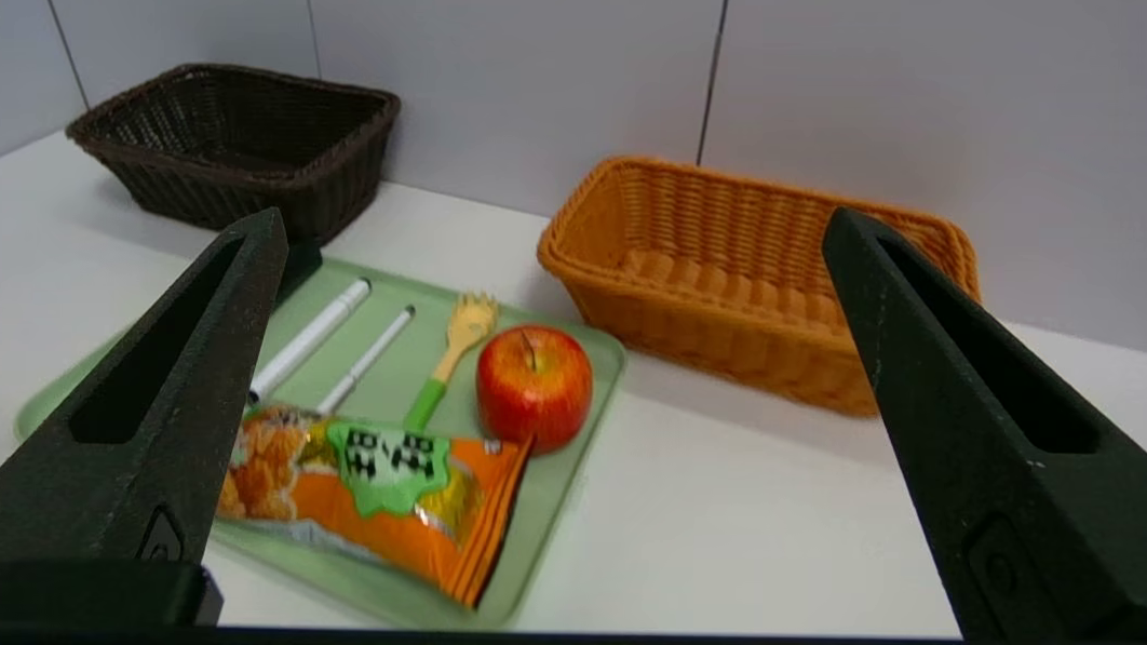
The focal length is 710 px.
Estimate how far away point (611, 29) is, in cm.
58.1
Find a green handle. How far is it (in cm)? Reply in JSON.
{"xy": [430, 394], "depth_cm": 51.0}
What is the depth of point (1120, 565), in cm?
6.5
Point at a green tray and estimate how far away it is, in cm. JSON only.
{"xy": [378, 589], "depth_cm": 38.8}
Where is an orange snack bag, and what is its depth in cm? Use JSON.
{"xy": [387, 492], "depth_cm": 36.5}
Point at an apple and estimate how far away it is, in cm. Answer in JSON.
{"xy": [531, 365], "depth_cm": 44.1}
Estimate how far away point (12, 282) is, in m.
0.629
